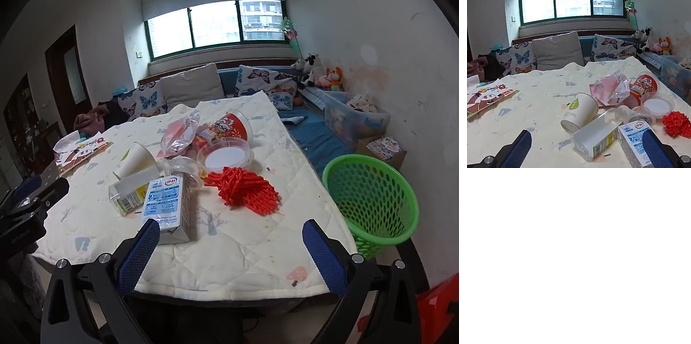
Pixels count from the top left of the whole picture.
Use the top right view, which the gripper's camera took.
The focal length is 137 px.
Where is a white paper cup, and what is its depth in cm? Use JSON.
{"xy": [580, 111], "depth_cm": 29.7}
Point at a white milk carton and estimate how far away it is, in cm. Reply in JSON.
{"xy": [634, 145], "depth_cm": 22.1}
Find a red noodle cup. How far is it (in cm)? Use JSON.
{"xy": [646, 84], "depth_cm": 37.1}
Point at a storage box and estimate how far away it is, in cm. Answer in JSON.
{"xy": [681, 74], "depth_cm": 93.1}
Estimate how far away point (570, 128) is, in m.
0.299
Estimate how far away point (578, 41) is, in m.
1.648
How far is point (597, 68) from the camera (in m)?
0.677
